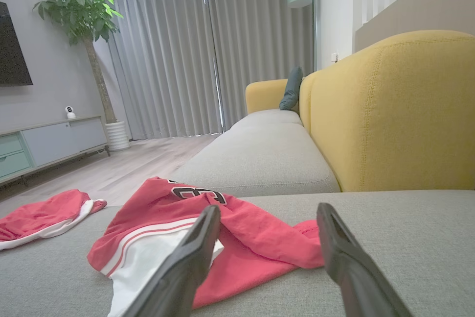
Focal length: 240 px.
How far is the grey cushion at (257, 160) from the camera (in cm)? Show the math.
Real size ≈ 49.9 cm
Edge pixels: (184, 164), (323, 157)
Size in the image = sqrt((323 - 184)^2 + (164 - 157)^2) = 139 px
Distance from the camera = focal length * real size / size in the image = 240 * 49.9 / 139 = 86.2 cm
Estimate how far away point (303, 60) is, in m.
3.455
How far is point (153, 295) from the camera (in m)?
0.067
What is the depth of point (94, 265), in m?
0.290
